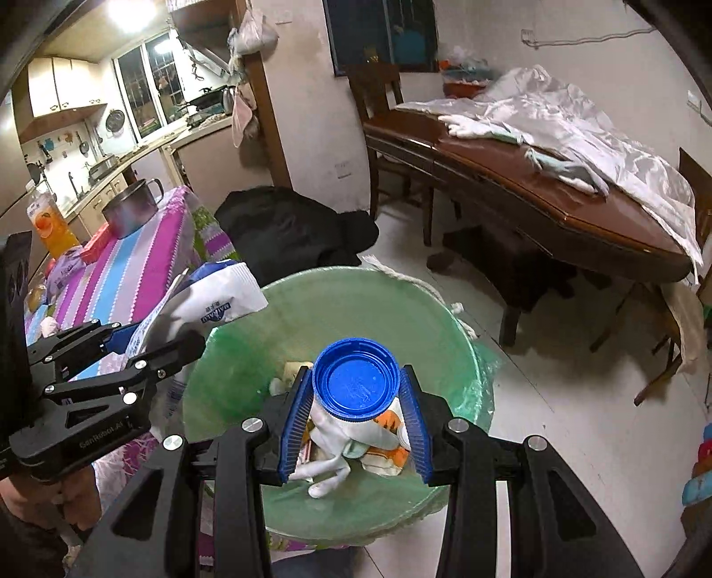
Prompt: depth of the surface at (136, 266)
(Unit: cm)
Response: 35.7

Prompt: Compute the depth of the white glove at (329, 436) in camera coordinates. (Unit: cm)
Response: 23.9

Prompt: i need the depth for the blue bottle cap at (356, 379)
(Unit: cm)
Response: 12.1

Prompt: Out of the orange wrapper at (397, 458) and the metal pot at (131, 206), which is closer in?
Response: orange wrapper

